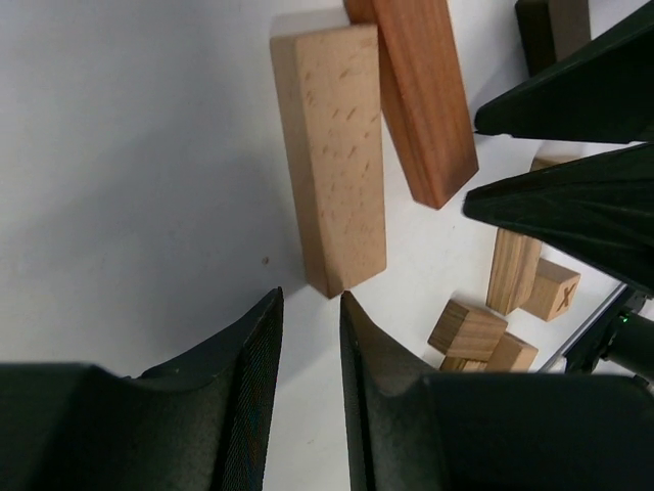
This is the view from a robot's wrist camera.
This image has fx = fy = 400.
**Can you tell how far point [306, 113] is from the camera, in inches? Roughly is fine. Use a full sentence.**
The depth of point [306, 113] is 5 in.

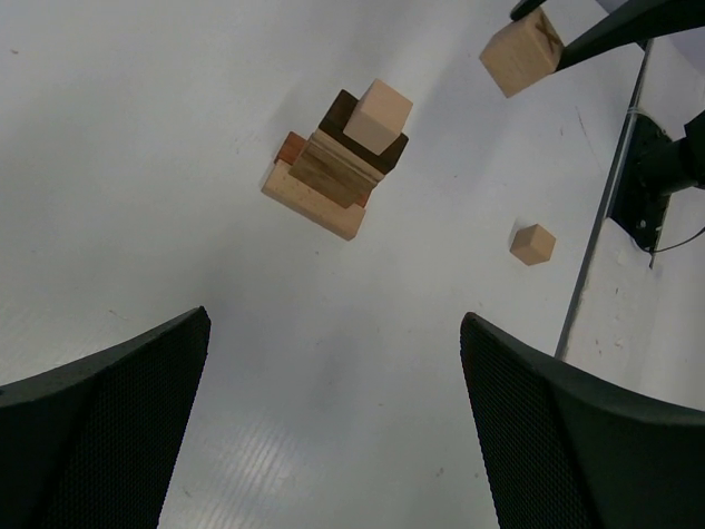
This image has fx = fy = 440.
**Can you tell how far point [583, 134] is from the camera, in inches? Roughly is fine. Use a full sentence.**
The depth of point [583, 134] is 23 in.

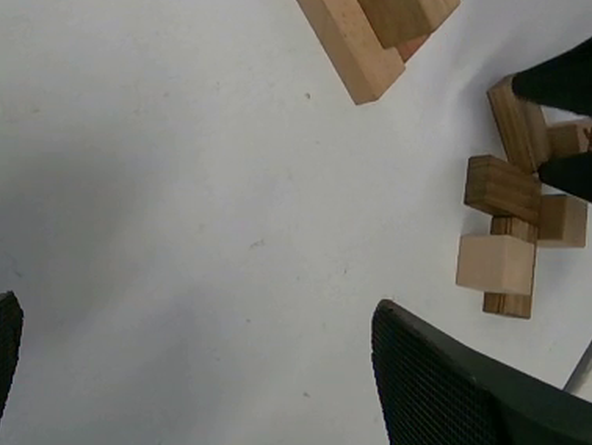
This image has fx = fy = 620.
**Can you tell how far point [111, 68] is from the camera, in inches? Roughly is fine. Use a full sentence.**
The depth of point [111, 68] is 9 in.

